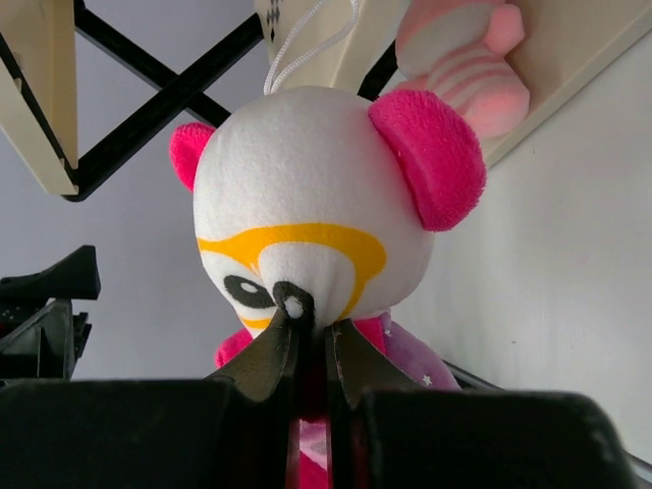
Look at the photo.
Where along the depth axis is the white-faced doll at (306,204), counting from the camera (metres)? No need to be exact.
0.10

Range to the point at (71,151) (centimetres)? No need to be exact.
33

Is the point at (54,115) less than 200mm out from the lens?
no

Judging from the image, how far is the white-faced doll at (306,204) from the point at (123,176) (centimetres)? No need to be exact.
65

